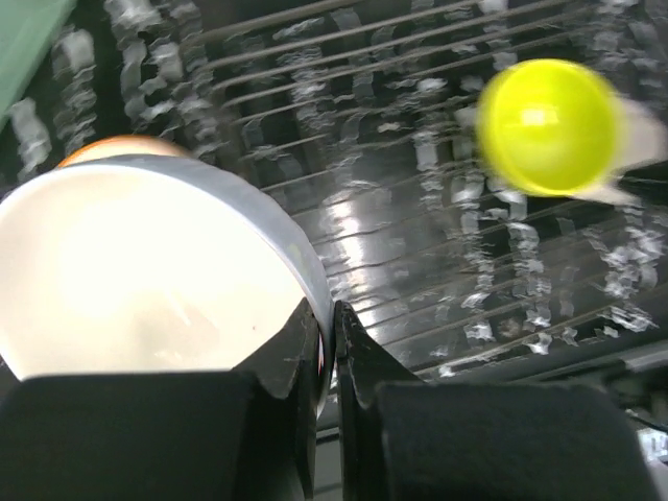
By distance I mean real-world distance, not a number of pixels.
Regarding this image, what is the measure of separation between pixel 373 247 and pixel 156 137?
21.9 centimetres

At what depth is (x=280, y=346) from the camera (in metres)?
0.097

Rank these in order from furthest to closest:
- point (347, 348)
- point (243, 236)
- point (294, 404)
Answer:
point (243, 236), point (347, 348), point (294, 404)

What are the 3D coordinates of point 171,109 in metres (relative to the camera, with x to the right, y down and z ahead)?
(-0.142, -0.126, 0.350)

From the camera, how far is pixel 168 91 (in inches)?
13.70

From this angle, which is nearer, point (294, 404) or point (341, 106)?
point (294, 404)

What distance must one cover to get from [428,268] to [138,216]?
30.6 cm

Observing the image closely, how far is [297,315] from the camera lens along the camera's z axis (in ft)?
0.399

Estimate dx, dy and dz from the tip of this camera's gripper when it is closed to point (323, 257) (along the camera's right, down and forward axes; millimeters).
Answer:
(-10, -17, 237)

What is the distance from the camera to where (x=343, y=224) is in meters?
0.384

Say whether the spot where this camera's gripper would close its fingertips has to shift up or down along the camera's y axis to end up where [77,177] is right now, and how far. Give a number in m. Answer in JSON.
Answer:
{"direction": "up", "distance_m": 0.042}

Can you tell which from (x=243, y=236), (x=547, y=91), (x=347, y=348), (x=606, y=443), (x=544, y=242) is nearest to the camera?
(x=606, y=443)

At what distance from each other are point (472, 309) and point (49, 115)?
1.393 ft

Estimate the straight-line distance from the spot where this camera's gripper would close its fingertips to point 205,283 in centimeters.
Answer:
5.1

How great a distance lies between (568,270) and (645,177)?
15.7cm

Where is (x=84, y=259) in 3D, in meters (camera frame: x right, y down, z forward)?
(-0.093, 0.002, 0.150)

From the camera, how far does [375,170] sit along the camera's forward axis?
15.00 inches

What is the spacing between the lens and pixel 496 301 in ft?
1.366

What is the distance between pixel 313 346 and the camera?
10.7 cm

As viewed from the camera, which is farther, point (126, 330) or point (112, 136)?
point (112, 136)

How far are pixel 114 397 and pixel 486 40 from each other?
435 mm

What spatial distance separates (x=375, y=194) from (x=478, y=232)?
0.112 meters

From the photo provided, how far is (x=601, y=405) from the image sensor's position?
0.109 feet

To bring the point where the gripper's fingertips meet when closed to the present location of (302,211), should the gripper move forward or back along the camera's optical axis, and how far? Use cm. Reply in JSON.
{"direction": "forward", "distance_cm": 22.8}

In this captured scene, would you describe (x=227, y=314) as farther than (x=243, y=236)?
Yes

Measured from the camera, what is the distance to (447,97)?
1.247 feet

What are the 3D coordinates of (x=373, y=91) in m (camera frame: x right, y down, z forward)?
(0.034, -0.149, 0.371)
